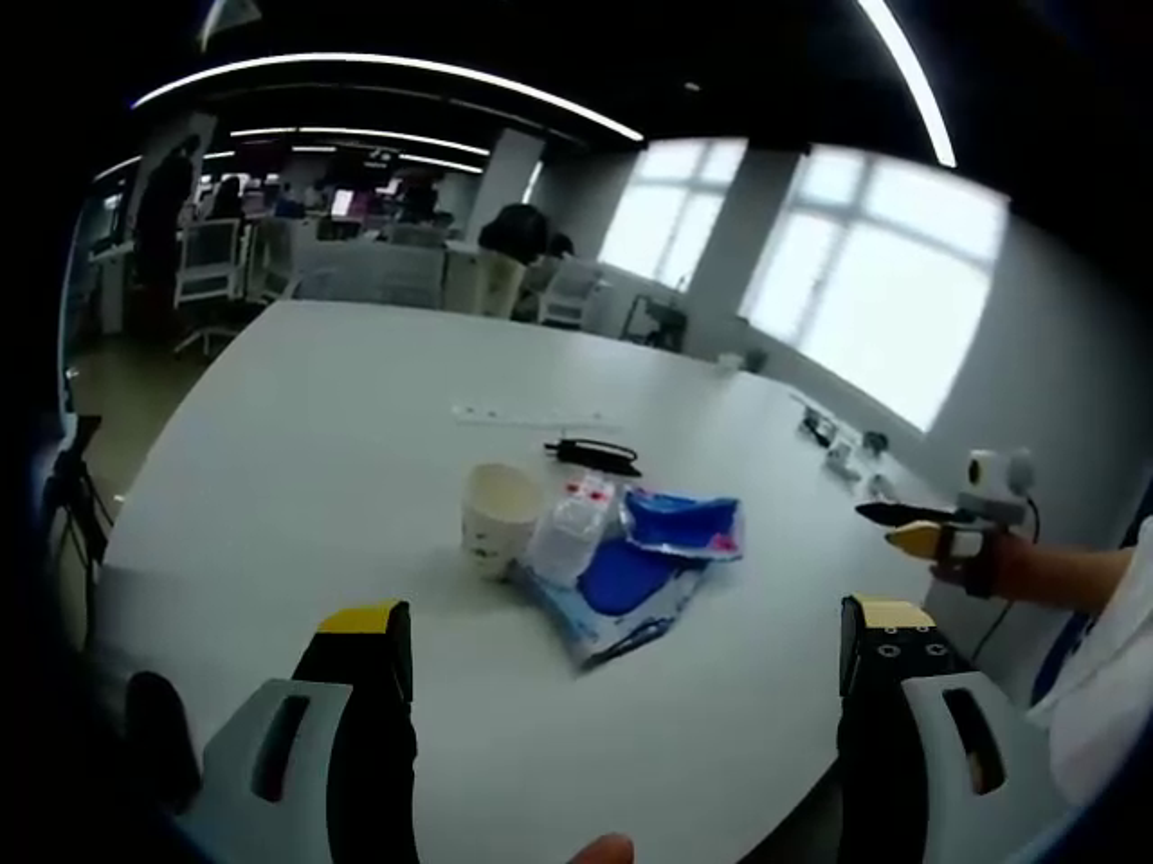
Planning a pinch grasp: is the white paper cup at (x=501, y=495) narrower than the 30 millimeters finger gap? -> no
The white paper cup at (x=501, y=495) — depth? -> I'd estimate 11.5 inches.
